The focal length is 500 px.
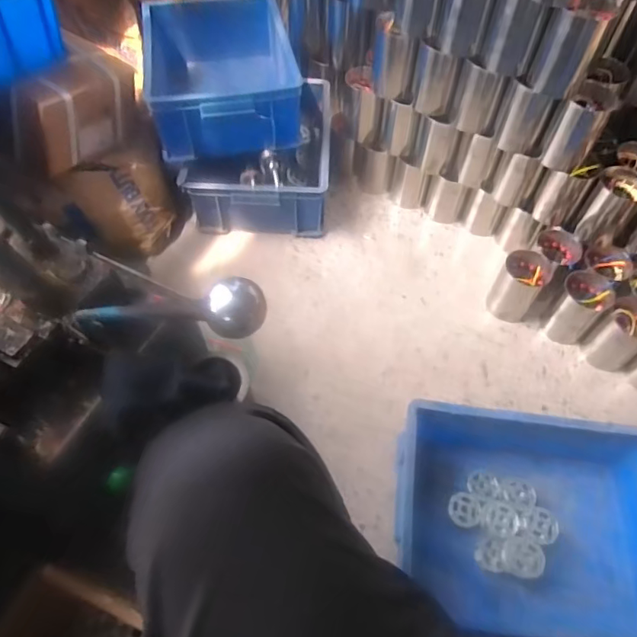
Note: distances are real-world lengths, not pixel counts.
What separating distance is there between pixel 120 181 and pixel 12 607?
2.164 ft

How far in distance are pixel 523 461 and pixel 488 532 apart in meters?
0.149

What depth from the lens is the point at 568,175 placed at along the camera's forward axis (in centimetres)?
86.6

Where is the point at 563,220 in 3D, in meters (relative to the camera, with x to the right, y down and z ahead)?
(0.480, -0.192, 0.940)

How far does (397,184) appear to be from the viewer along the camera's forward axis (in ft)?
3.638

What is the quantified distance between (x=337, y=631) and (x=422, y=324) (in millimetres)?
684

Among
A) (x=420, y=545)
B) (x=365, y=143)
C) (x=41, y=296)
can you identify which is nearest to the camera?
(x=41, y=296)

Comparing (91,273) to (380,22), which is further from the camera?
(380,22)

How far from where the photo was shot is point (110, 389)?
1.853ft

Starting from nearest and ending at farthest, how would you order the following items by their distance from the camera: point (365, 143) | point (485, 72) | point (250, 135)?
point (485, 72)
point (250, 135)
point (365, 143)

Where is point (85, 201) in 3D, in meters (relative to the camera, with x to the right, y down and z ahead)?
(-0.409, -0.208, 0.892)

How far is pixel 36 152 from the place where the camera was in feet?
2.767

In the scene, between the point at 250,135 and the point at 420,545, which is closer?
the point at 420,545

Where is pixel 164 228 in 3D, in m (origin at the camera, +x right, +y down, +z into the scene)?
(-0.312, -0.183, 1.019)

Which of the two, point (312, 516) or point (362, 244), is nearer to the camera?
point (312, 516)

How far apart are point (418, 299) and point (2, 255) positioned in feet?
2.347

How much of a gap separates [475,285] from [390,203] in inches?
10.94

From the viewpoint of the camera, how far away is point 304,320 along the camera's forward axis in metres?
0.967

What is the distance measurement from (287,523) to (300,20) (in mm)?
1128

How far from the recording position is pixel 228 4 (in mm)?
1071

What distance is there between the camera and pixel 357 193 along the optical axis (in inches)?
45.45

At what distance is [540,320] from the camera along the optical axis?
3.175ft

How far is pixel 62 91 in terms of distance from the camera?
2.553 ft
